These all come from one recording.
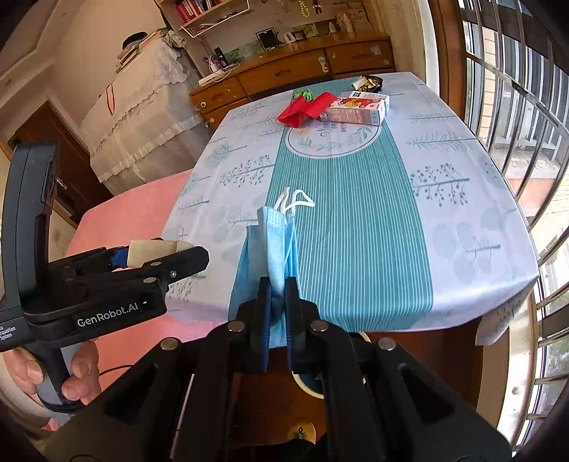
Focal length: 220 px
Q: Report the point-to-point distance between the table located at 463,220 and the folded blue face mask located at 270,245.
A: A string stretched from the table located at 463,220 to the folded blue face mask located at 270,245 would measure 0.268 metres.
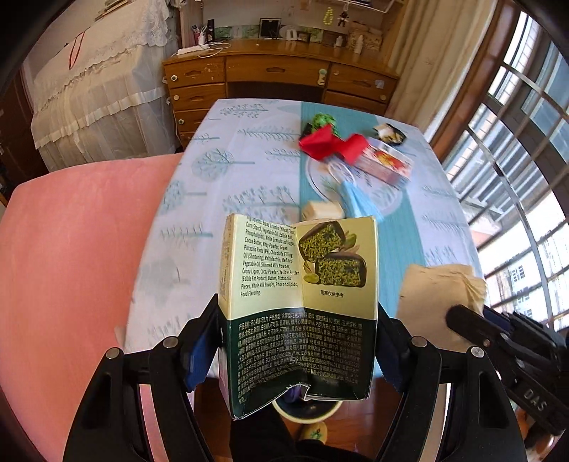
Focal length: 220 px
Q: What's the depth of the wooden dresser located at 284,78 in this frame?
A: From the viewpoint of this photo, the wooden dresser located at 284,78 is 0.855 metres away.
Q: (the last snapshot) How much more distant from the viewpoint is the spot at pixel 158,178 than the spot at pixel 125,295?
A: Along the optical axis, the spot at pixel 158,178 is offset behind the spot at pixel 125,295 by 0.163 metres.
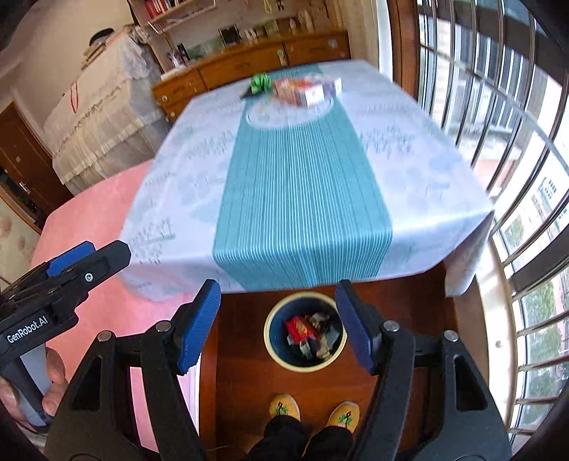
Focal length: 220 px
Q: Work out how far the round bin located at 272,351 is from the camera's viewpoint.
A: The distance between the camera and the round bin located at 272,351 comes out to 0.577 metres.
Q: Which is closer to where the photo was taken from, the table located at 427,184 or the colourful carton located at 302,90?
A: The table located at 427,184 and the colourful carton located at 302,90 differ in depth, and the closer of them is the table.
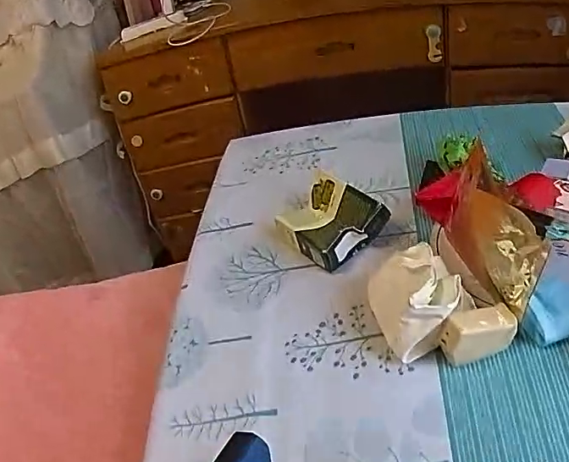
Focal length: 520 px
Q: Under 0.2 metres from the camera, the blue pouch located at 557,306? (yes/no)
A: no
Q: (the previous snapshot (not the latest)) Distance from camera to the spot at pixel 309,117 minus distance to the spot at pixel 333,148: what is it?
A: The depth of the spot at pixel 309,117 exceeds that of the spot at pixel 333,148 by 0.071 metres.
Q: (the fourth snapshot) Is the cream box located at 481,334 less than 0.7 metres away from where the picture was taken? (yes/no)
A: yes
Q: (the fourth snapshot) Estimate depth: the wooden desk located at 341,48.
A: The distance from the camera to the wooden desk located at 341,48 is 1.175 metres.
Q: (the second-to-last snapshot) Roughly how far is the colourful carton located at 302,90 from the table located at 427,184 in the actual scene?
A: In the real scene, the colourful carton located at 302,90 and the table located at 427,184 are separated by 0.326 metres, point to point.
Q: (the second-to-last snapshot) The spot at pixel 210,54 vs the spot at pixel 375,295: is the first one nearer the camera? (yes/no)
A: no
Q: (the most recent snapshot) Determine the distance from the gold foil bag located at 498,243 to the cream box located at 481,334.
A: Measured in 3D, the distance from the gold foil bag located at 498,243 to the cream box located at 481,334 is 0.076 metres.
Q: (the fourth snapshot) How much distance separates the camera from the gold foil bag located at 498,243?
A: Along the camera's viewing axis, the gold foil bag located at 498,243 is 0.394 metres out.
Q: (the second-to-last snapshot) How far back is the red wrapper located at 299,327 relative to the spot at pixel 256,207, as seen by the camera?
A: Compared with the spot at pixel 256,207, the red wrapper located at 299,327 is farther from the lens by 0.367 metres.
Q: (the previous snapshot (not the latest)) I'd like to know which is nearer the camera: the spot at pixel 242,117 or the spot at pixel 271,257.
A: Of the spot at pixel 242,117 and the spot at pixel 271,257, nearest the camera position is the spot at pixel 271,257.
